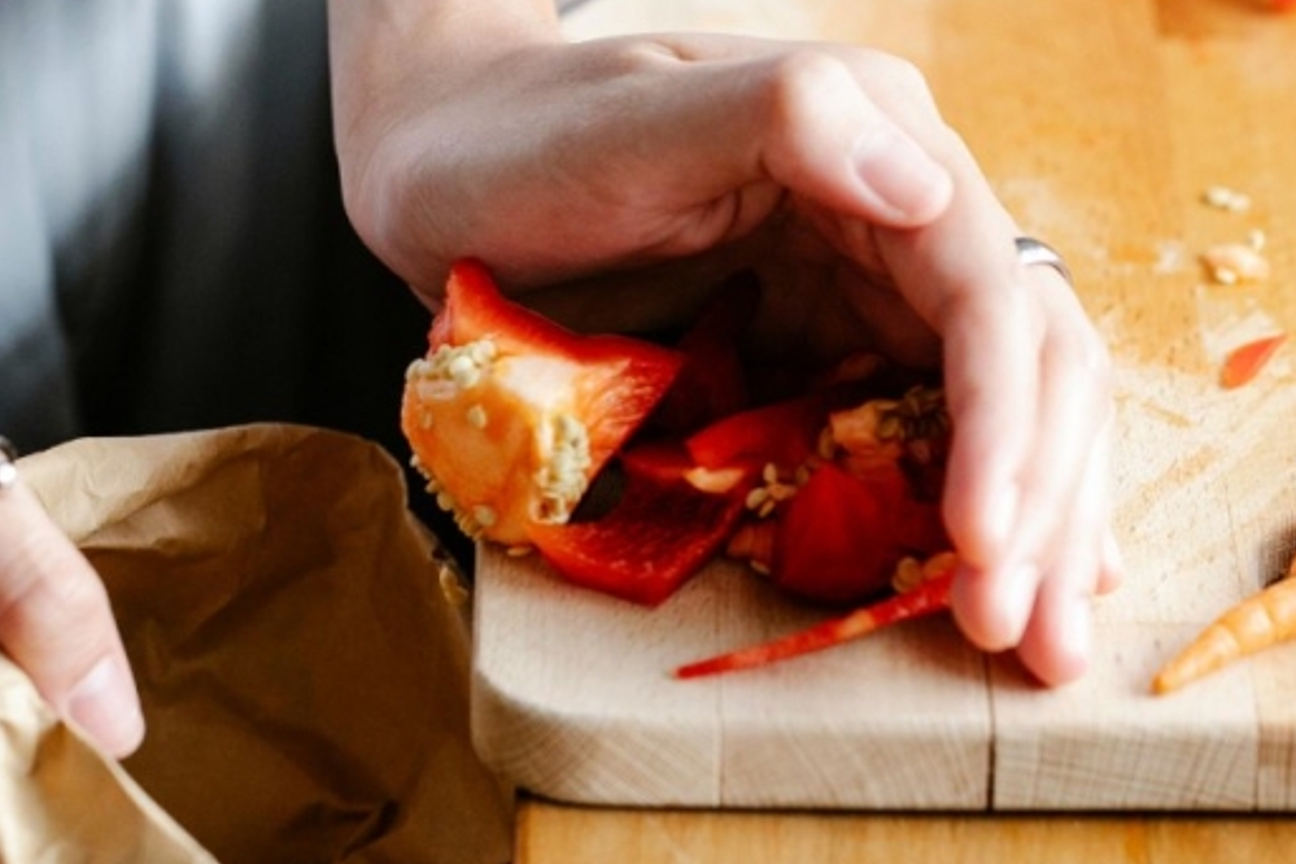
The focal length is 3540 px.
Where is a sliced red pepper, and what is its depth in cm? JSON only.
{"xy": [521, 408], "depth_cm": 75.9}
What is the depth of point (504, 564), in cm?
77.6
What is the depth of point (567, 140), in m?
0.783
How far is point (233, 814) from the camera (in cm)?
81.1
